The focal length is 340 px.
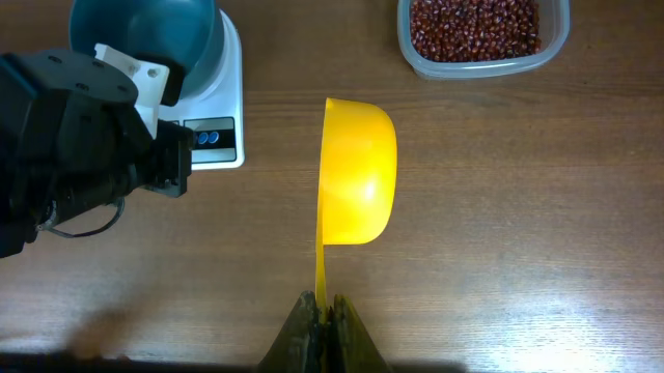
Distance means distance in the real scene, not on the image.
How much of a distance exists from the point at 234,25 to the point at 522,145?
0.40 m

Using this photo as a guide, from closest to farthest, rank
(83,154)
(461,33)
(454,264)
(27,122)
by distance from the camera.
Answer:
(27,122)
(83,154)
(461,33)
(454,264)

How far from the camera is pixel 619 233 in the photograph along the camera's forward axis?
1.220 ft

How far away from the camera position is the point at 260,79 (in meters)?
0.44

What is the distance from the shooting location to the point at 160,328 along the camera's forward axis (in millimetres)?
435

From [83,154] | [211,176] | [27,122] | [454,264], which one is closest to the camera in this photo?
[27,122]

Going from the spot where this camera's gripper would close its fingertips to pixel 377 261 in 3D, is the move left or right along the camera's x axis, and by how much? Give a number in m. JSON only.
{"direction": "right", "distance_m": 0.058}

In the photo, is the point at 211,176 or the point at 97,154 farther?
the point at 211,176

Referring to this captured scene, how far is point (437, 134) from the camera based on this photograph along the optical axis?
1.330 ft

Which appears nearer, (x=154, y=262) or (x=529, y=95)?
(x=529, y=95)

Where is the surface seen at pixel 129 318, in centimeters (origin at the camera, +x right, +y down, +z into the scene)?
(-26.4, 17.5, 44.1)

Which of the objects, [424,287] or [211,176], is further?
[211,176]

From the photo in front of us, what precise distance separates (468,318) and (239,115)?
1.199ft

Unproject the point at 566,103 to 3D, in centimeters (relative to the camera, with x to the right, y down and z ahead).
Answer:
(27.7, -9.7, 38.9)

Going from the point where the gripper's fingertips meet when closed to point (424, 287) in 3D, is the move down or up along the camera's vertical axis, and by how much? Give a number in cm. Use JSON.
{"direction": "down", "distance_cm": 8.5}

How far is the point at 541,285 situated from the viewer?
379mm

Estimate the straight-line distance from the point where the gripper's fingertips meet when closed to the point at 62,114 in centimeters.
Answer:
20.4

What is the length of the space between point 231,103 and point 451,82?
271 mm

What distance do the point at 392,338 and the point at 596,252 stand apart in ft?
0.82

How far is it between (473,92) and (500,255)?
195 millimetres

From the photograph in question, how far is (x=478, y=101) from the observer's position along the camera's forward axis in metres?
0.40

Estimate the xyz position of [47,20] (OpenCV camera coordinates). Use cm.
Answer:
(-41.3, -24.4, 49.0)

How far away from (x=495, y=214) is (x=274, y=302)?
0.28 m

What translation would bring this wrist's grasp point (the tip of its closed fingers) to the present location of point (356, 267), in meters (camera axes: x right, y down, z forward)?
(0.033, 0.064, 0.312)

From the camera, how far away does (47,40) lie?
488 mm

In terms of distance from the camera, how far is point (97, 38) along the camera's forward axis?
385mm

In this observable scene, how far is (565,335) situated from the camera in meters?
0.37
